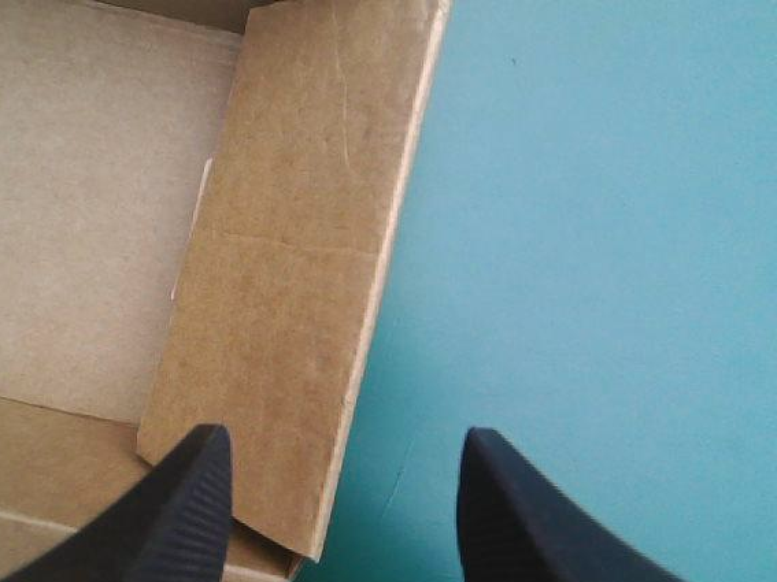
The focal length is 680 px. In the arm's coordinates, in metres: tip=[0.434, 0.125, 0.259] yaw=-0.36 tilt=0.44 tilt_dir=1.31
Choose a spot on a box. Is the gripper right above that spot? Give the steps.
Box: at (84, 322)
Where the gripper would land: (357, 403)
Error right in the image ≈ -0.115 m
Error up in the image ≈ 0.033 m
Image right, in the arm's axes = (cos(yaw), sin(yaw)) = (cos(-0.36), sin(-0.36)) = (0.936, -0.352)
Image up, in the arm's axes = (-sin(yaw), cos(yaw)) = (0.352, 0.936)
Move = error right * image right + error up * image up = -0.115 * (0.936, -0.352) + 0.033 * (0.352, 0.936) = (-0.096, 0.071) m
New position = tip + move = (0.434, 0.125) + (-0.096, 0.071) = (0.338, 0.196) m
Distance to move = sqrt((-0.096)^2 + 0.071^2) = 0.119 m
Lined up (within 0.02 m)? 0.119 >= 0.02, so no
